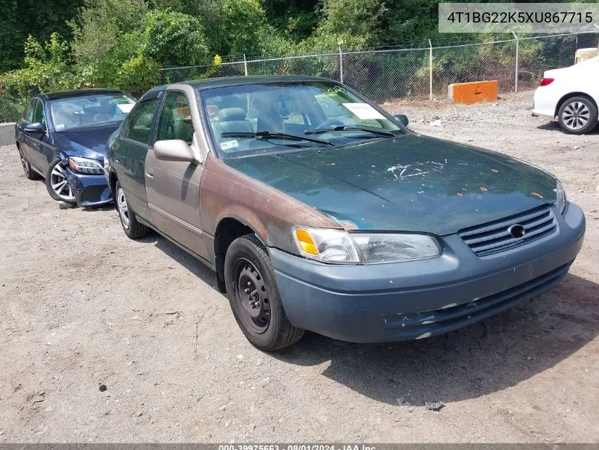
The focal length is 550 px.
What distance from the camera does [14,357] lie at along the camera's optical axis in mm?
3804

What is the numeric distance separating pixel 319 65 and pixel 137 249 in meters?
13.1

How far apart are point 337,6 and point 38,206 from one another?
601 inches

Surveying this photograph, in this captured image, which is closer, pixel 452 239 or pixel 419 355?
pixel 452 239

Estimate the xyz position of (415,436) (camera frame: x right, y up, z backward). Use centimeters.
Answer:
(57, -104, -271)

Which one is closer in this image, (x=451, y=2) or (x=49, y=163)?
(x=49, y=163)

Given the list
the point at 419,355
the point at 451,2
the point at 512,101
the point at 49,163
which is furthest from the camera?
the point at 451,2

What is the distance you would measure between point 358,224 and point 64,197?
617cm

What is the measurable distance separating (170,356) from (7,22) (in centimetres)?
2201

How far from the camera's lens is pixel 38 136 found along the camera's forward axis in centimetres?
844

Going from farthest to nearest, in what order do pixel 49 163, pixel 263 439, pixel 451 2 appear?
pixel 451 2 → pixel 49 163 → pixel 263 439

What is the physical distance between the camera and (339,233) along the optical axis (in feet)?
9.30

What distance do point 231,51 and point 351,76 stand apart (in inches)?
171

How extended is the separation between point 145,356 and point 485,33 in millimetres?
21378

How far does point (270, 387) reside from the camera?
10.6ft

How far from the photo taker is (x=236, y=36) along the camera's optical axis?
62.8 feet

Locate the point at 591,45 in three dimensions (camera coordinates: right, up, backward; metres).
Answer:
(10.76, 6.61, -20.22)

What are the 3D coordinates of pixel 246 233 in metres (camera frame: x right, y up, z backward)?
(-0.35, -0.06, -3.59)

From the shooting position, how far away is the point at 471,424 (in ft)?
9.02

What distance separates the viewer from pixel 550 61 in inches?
788

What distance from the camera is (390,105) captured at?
18.0m

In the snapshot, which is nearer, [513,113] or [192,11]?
[513,113]

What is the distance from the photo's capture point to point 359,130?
4.30 meters
